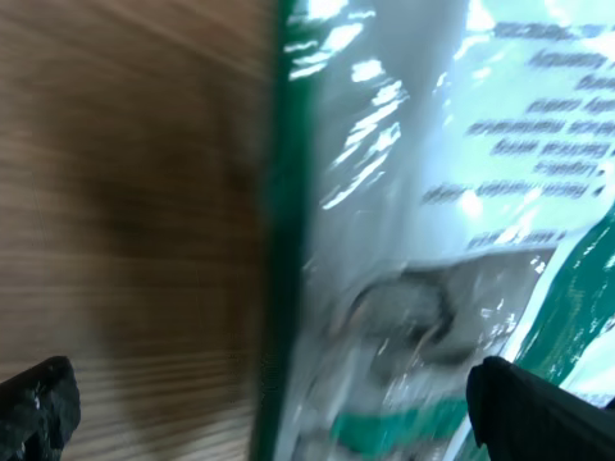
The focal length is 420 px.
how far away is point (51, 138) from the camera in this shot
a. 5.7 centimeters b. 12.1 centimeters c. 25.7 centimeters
b
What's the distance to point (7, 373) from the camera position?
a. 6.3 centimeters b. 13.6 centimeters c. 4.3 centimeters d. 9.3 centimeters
b
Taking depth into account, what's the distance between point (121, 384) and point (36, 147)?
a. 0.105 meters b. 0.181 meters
a
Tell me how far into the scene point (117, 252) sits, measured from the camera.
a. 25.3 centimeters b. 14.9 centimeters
b
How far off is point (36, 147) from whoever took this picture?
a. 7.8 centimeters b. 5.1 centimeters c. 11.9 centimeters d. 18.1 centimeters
c
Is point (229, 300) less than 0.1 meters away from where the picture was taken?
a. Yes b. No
b
